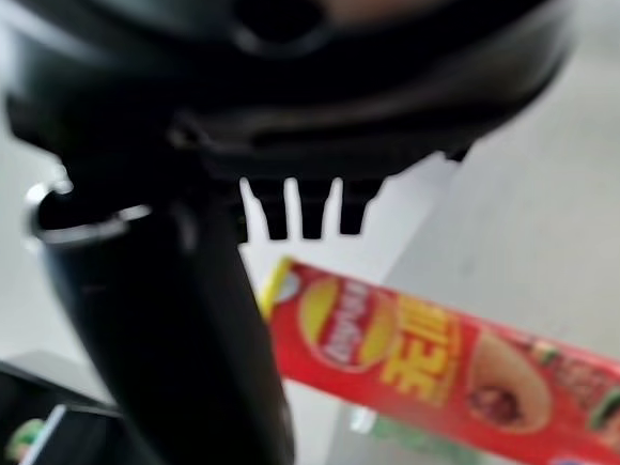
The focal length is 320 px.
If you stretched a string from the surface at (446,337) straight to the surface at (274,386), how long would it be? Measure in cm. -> Around 11.4 centimeters.
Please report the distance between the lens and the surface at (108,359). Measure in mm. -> About 57 millimeters.
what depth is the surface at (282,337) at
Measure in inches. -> About 6.4 inches.
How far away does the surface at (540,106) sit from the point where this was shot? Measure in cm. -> I'd say 39.7 centimeters.
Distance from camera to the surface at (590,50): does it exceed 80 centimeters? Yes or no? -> No.
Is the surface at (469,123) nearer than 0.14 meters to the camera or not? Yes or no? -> Yes.
